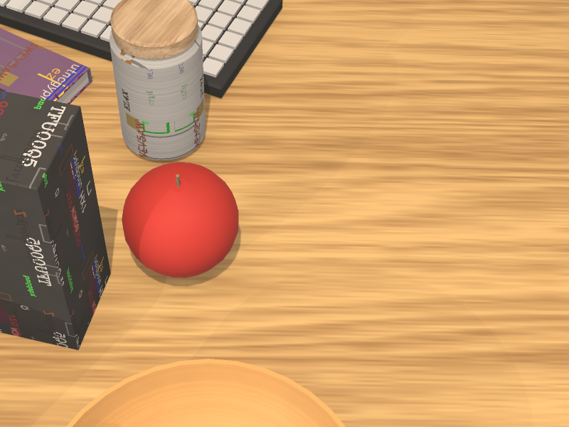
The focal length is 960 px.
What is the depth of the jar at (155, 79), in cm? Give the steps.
True size ≈ 6.5 cm
Edge pixels: (115, 81), (202, 77)
Size in pixels = √((202 - 115)² + (81 - 77)²) = 87 px
Distance = focal length · true size / size in pixels = 960 · 6.5 / 87 = 71.7 cm
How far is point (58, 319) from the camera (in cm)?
62.9
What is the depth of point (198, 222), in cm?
64.6
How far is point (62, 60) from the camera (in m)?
0.810
